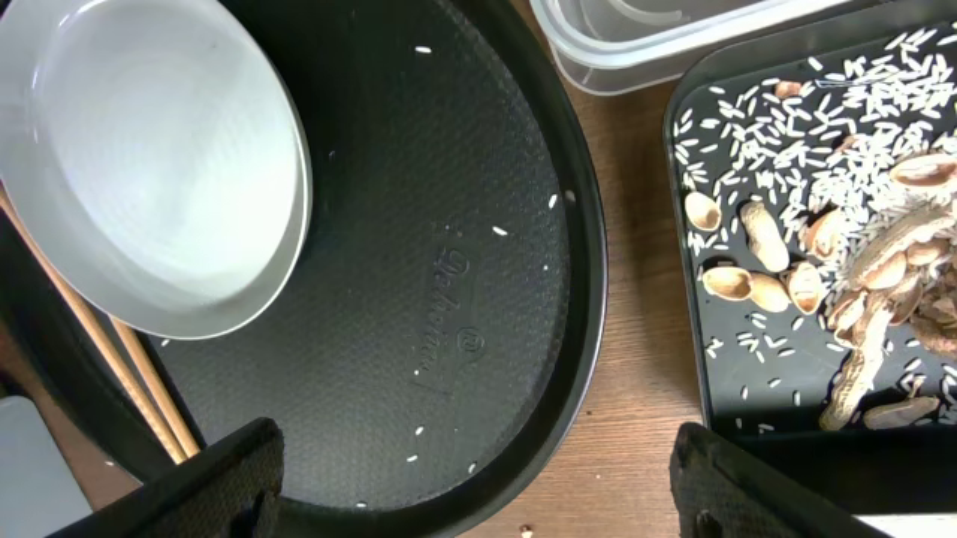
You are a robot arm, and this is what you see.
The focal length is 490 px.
**Question:** Work out how far left or right the black rectangular tray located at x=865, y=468 is from the claw.
**Answer:** Right 168 mm

**Question:** The black rectangular tray: still ahead of the fingertips after they advance 200 mm in the direction they face? Yes or no?
**Answer:** No

**Question:** Work out whether, in its camera frame, the gripper shifts up or down to point straight at the black rectangular tray.
**Answer:** Down

